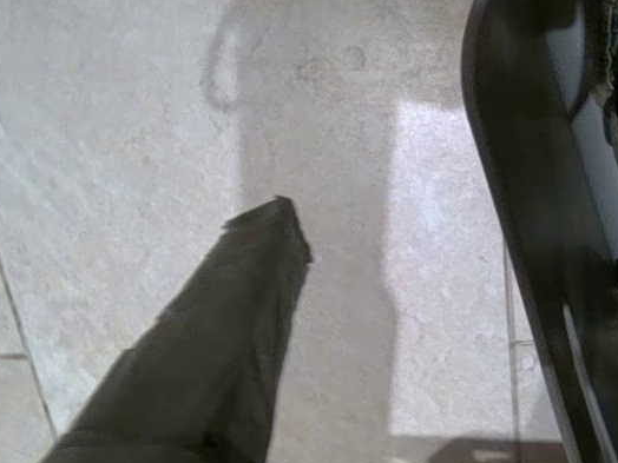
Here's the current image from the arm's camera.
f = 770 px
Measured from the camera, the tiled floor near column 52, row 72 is 51 centimetres away.
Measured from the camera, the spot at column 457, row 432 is 52 centimetres away.
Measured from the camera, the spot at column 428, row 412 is 52 centimetres away.
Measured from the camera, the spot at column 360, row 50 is 45 centimetres away.
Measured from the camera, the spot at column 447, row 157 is 46 centimetres away.
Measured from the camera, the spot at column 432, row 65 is 44 centimetres away.
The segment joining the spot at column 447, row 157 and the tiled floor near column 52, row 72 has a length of 25 centimetres.
